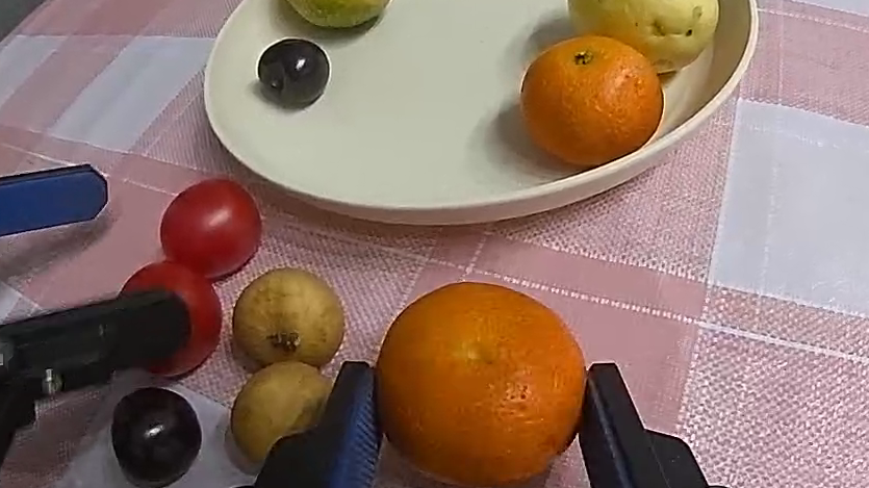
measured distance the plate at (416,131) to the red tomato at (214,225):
7 cm
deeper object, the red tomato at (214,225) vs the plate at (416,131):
the plate
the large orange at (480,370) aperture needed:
4 cm
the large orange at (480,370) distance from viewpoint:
11 cm
